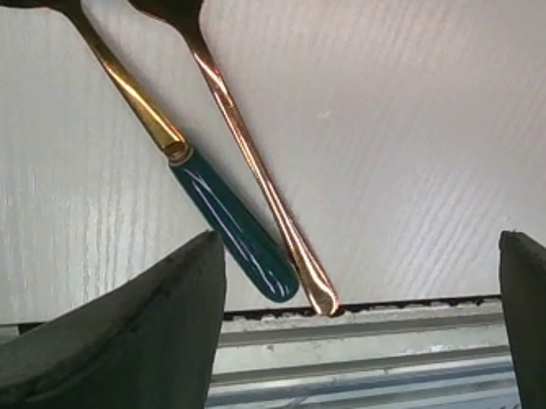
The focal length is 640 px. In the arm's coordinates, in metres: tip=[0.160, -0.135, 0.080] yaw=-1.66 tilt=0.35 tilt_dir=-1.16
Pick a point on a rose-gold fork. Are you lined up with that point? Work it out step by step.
Rose-gold fork: pixel (221, 102)
Going straight down, the gripper lands at: (293, 86)
Gap right in the picture: about -0.022 m
Gap up in the picture: about 0.001 m
Picture right, in the arm's axes = (cos(yaw), sin(yaw)) = (cos(-1.66), sin(-1.66)) = (-0.089, -0.996)
Picture up, in the arm's axes = (-sin(yaw), cos(yaw)) = (0.996, -0.089)
Move = gap right * picture right + gap up * picture up = -0.022 * (-0.089, -0.996) + 0.001 * (0.996, -0.089) = (0.003, 0.022) m
New position = tip + move = (0.160, -0.135) + (0.003, 0.022) = (0.163, -0.113) m
Distance to move = sqrt(0.003^2 + 0.022^2) = 0.022 m
Lined up (within 0.02 m)? 0.022 >= 0.02, so no
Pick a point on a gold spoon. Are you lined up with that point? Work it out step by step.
Gold spoon: pixel (123, 90)
Going straight down, the gripper lands at: (293, 86)
Gap right in the picture: about -0.048 m
Gap up in the picture: about 0.013 m
Picture right, in the arm's axes = (cos(yaw), sin(yaw)) = (cos(-1.66), sin(-1.66)) = (-0.089, -0.996)
Picture up, in the arm's axes = (-sin(yaw), cos(yaw)) = (0.996, -0.089)
Move = gap right * picture right + gap up * picture up = -0.048 * (-0.089, -0.996) + 0.013 * (0.996, -0.089) = (0.017, 0.047) m
New position = tip + move = (0.160, -0.135) + (0.017, 0.047) = (0.177, -0.088) m
Distance to move = sqrt(0.017^2 + 0.047^2) = 0.050 m
Lined up (within 0.02 m)? 0.050 >= 0.02, so no
